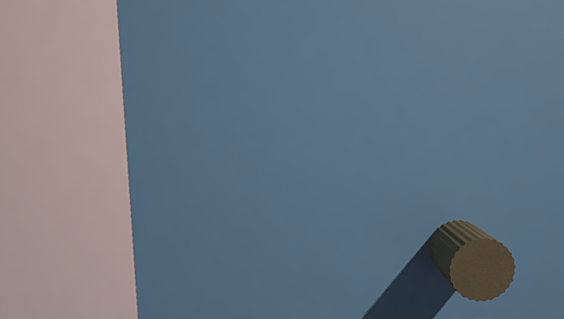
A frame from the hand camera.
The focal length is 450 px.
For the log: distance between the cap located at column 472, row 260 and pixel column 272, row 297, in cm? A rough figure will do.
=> 7
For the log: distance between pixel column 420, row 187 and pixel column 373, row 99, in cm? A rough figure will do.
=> 4
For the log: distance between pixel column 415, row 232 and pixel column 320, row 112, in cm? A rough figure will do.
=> 6
